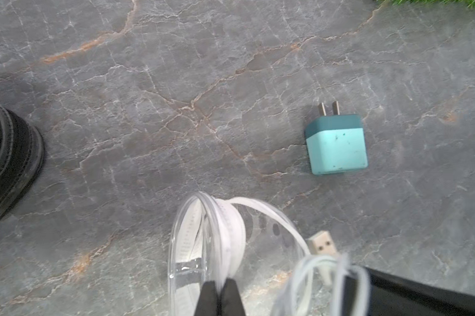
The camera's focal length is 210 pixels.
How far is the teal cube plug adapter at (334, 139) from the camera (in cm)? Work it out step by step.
Physical span ≈ 4.6 cm
Edges: (331, 115), (339, 172)
Span in pixels = √((339 - 331)² + (172 - 115)²) = 58 px
Depth = focal length × physical span / span in pixels = 210 × 4.6 / 58 = 16.7 cm
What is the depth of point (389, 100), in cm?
22.2
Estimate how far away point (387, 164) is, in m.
0.210
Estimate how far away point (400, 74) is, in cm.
22.9
